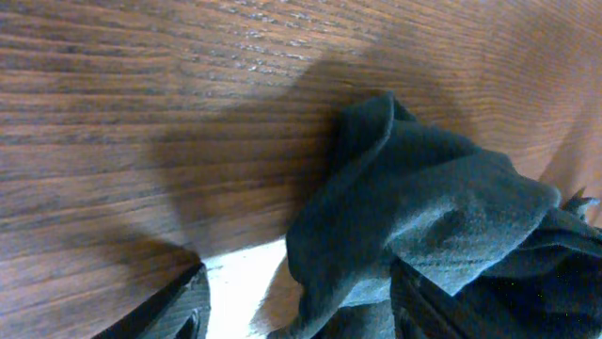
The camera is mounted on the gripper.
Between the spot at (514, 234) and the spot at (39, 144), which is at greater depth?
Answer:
The spot at (514, 234).
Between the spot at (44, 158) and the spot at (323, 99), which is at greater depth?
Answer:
The spot at (323, 99).
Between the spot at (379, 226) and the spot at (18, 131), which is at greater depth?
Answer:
The spot at (379, 226).
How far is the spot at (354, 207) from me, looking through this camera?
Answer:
Approximately 9.5 centimetres.
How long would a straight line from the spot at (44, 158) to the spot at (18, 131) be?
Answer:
Approximately 0.7 centimetres.
